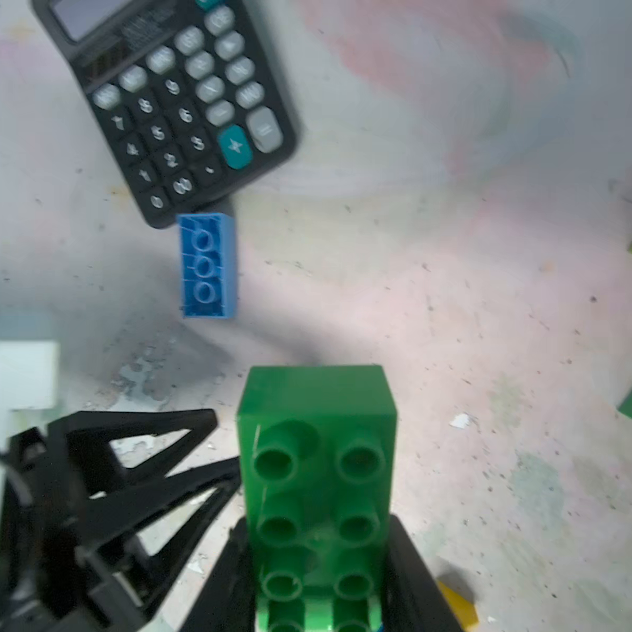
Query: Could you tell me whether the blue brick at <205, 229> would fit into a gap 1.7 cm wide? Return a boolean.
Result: false
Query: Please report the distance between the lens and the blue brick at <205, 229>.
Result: 23.8 cm
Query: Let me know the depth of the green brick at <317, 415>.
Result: 7.1 cm
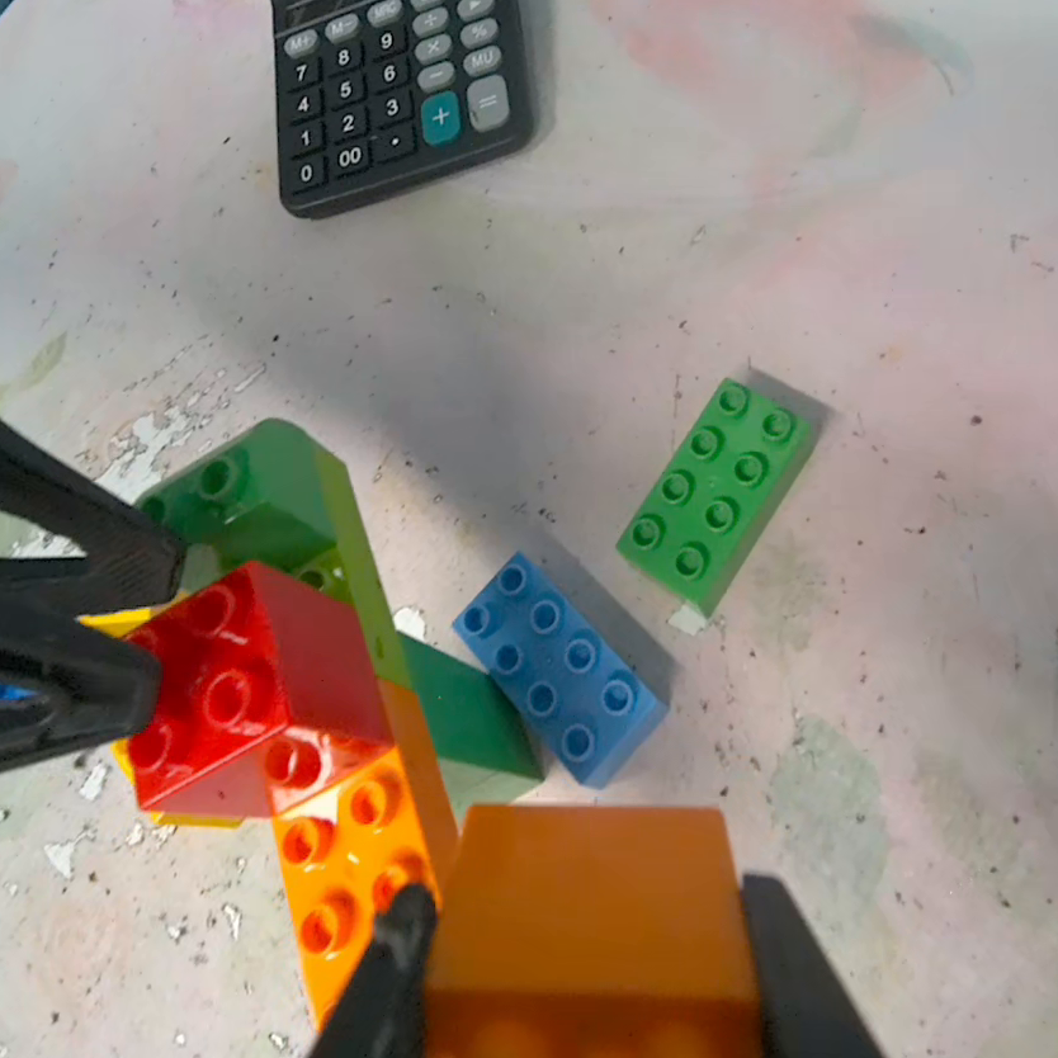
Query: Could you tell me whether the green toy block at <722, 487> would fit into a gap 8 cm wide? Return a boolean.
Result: true
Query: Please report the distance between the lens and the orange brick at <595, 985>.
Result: 7.5 cm
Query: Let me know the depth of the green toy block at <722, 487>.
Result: 26.8 cm
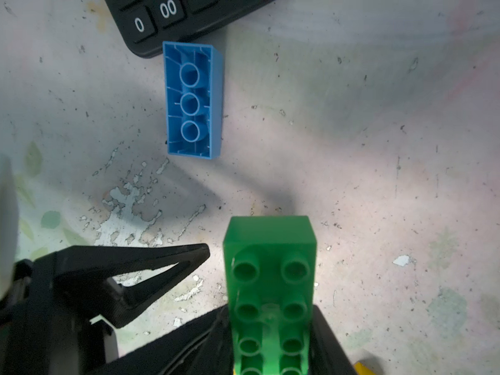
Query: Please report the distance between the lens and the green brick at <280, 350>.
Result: 8.4 cm
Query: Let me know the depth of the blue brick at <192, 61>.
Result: 13.8 cm
